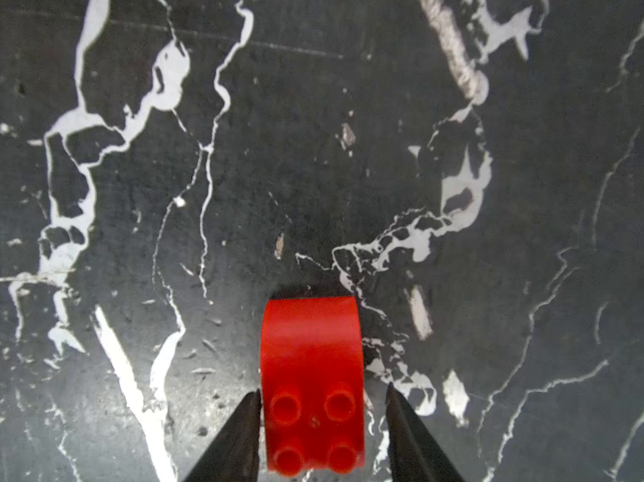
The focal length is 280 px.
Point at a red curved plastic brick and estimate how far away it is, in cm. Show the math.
Position in the image: (310, 357)
Edge pixels: (262, 389), (363, 383)
Apparent size = sqrt((363 - 262)**2 + (389 - 383)**2) = 101 px
True size ~ 3.1 cm
Depth = focal length * true size / apparent size = 280 * 3.1 / 101 = 8.6 cm
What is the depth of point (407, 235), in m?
0.102
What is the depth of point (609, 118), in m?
0.098
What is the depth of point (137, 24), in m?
0.092
